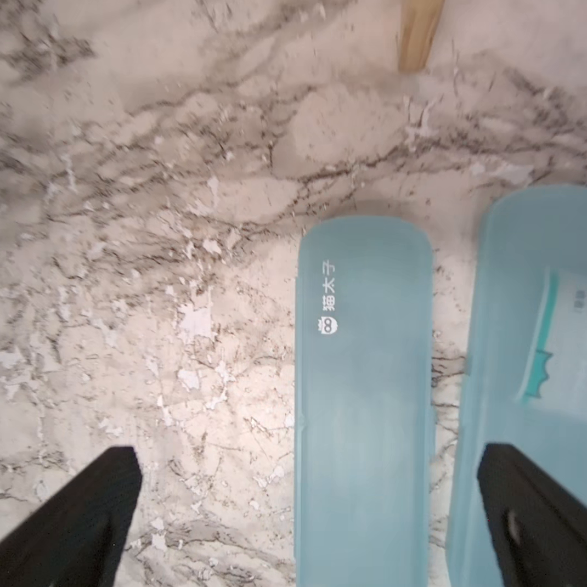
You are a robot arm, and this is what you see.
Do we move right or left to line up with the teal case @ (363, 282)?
right
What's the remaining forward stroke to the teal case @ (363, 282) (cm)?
11.4
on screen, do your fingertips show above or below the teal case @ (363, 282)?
below
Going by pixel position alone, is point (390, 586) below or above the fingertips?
below
